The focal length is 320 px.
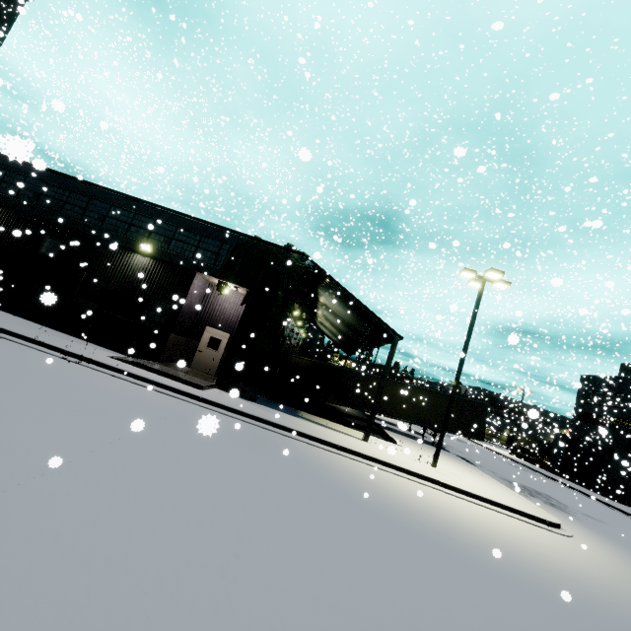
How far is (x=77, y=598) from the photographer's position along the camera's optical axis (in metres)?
2.99

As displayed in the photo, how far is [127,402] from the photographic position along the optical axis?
939cm

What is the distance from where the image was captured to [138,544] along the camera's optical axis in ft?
13.0

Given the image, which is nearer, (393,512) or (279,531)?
(279,531)

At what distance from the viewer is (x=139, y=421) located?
3549 mm

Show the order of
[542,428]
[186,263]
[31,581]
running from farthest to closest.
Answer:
[542,428], [186,263], [31,581]

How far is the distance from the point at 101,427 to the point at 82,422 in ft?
1.27

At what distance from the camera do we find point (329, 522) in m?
6.35

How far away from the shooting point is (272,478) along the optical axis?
7.50 m

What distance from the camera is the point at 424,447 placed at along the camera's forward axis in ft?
68.8

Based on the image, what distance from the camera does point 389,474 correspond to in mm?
11750

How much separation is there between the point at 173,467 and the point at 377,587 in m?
4.21

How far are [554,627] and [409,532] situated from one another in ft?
8.74

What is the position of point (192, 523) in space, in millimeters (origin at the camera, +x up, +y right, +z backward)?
(-3135, -1854, -4766)

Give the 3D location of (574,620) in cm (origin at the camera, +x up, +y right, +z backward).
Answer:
(-566, 480, -585)

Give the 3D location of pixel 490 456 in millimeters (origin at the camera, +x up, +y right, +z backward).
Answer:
(-15387, 19033, -34312)

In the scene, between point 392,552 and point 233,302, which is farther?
point 233,302

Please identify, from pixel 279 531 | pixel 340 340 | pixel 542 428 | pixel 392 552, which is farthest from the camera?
pixel 542 428

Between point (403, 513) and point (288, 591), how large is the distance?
17.3 ft

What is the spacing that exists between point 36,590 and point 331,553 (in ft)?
13.0

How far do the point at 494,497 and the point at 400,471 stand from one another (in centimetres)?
421

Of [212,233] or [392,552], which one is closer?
[392,552]

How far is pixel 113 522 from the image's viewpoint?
420 cm
